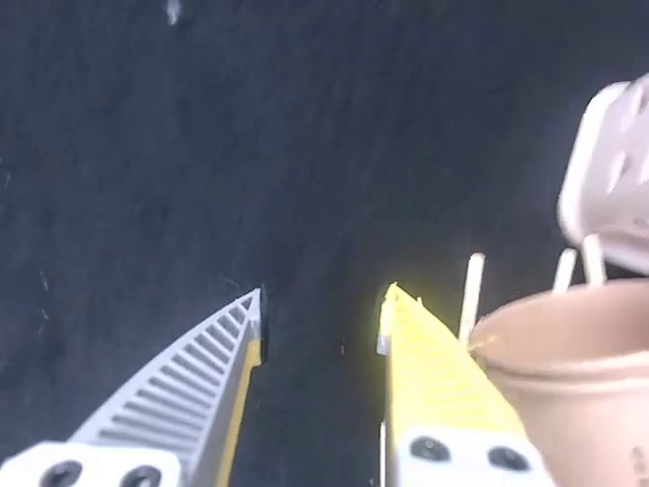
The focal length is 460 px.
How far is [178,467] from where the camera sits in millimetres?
72

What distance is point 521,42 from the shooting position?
20.4 centimetres

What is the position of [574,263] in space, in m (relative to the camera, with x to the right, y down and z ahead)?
(0.109, 0.008, 0.199)

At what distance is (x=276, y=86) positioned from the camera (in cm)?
19.7

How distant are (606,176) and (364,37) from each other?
11.5 centimetres

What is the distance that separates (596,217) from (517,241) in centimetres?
3.2

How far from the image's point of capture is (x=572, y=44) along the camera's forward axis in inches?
8.07

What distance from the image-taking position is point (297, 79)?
197mm

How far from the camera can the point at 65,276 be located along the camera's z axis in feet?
0.620

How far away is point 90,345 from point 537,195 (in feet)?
0.653

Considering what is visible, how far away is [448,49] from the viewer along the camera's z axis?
0.201 meters

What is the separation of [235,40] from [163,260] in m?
0.098

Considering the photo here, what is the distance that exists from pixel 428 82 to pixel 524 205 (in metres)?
0.068

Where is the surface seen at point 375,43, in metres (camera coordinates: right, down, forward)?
(0.023, -0.087, 0.200)

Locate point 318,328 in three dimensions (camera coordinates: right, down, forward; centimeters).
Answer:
(-0.2, 3.5, 19.2)

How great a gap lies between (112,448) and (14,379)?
0.472 ft

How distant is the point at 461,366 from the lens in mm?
101

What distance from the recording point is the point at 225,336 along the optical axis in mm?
111
